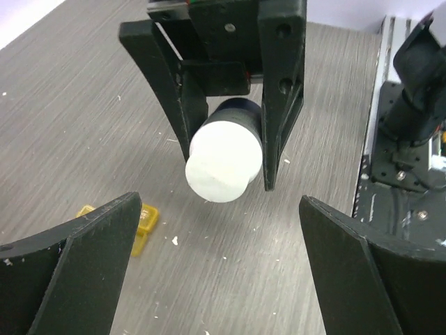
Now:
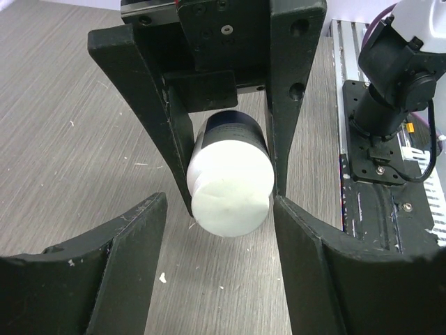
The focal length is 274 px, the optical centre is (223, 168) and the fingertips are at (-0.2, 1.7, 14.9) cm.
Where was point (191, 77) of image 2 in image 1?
[205, 65]
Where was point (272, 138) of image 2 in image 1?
[263, 124]
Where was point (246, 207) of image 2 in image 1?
[227, 180]
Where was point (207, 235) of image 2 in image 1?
[220, 211]
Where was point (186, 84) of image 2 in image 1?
[202, 71]
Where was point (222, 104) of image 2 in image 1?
[236, 91]
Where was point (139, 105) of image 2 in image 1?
[156, 84]
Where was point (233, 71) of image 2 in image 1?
[243, 63]
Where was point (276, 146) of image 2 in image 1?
[266, 131]
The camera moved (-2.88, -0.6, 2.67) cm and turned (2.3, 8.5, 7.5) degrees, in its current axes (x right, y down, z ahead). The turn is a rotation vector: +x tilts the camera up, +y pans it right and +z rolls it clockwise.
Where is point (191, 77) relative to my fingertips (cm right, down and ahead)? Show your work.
In image 1: (205, 65)
Lens distortion: small
Corrected for the turn = (205, 65) rotated by (-2.3, -8.5, -7.5) degrees = (151, 81)
Parallax in x = 151 - 191 = -40 px
Pixels from centre = 151 - 223 = -72 px
Depth = (focal length * move right - pixels from centre * move ahead) / parallax = (274 * (-2.88) - (-72) * 2.67) / (-40) = (-789.12 - (-192.24)) / (-40) = -596.88 / (-40) = 14.9 cm
Right of the camera = (x - centre x) * depth / focal length = (191 - 223) * 14.9 / 274 = -1.7 cm
Down from the camera = (y - centre y) * depth / focal length = (77 - 168) * 14.9 / 274 = -4.9 cm
Offset = (right, down, depth) - fingertips = (-1.7, -4.9, 14.9) - (-0.2, 1.7, 14.9) = (-1.5, -6.6, 0.0) cm
Between the fingers? no
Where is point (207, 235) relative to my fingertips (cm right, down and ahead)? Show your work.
In image 1: (220, 211)
Lens distortion: small
Corrected for the turn = (220, 211) rotated by (-2.3, -8.5, -7.5) degrees = (185, 226)
Parallax in x = 185 - 207 = -22 px
Pixels from centre = 185 - 223 = -38 px
Depth = (focal length * move right - pixels from centre * move ahead) / parallax = (274 * (-2.88) - (-38) * 2.67) / (-22) = (-789.12 - (-101.46)) / (-22) = -687.66 / (-22) = 31.3 cm
Right of the camera = (x - centre x) * depth / focal length = (207 - 223) * 31.3 / 274 = -1.8 cm
Down from the camera = (y - centre y) * depth / focal length = (235 - 168) * 31.3 / 274 = 7.7 cm
Offset = (right, down, depth) - fingertips = (-1.8, 7.7, 31.3) - (-0.2, 1.7, 14.9) = (-1.6, 6.0, 16.4) cm
Between the fingers? no
